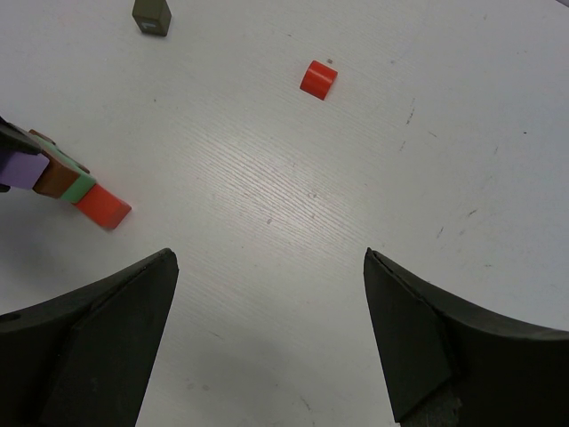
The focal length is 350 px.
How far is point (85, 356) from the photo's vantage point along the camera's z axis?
3.18 inches

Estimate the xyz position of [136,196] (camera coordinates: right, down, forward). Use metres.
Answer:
(-0.158, -0.024, 0.370)

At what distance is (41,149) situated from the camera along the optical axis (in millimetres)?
266

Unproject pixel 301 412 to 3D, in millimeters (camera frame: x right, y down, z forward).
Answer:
(17, 197, 351)

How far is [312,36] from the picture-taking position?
0.40m

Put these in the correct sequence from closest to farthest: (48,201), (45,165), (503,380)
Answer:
1. (503,380)
2. (45,165)
3. (48,201)

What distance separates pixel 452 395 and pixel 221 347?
31.5 centimetres

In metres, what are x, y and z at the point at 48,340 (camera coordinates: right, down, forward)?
(-0.047, 0.024, 0.068)

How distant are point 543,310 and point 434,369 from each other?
1.286 feet

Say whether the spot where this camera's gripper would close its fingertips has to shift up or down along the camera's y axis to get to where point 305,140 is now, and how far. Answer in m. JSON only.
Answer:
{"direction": "up", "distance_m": 0.103}

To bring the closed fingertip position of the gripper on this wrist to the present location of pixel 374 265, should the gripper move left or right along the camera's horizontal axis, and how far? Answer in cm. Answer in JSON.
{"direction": "right", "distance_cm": 4.0}

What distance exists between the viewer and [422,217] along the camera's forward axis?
0.38 m

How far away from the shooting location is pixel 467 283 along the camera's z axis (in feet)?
1.23

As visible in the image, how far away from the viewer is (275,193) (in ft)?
1.24

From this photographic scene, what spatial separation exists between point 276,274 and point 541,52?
0.41 metres

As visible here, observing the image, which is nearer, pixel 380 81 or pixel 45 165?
pixel 45 165

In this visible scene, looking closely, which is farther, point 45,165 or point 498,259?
point 498,259

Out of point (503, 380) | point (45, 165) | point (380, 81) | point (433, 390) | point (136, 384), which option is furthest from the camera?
point (380, 81)

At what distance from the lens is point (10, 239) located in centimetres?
35.8

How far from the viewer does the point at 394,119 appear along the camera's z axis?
39.4 cm

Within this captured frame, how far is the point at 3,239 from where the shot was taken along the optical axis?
358mm

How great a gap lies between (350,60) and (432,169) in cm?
15.7

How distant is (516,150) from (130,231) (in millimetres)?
440

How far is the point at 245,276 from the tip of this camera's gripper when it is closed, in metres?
0.22

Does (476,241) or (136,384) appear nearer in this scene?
(136,384)

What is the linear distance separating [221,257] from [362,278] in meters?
0.15

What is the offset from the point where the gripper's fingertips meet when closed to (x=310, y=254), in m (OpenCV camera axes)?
(0.034, 0.022, 0.222)
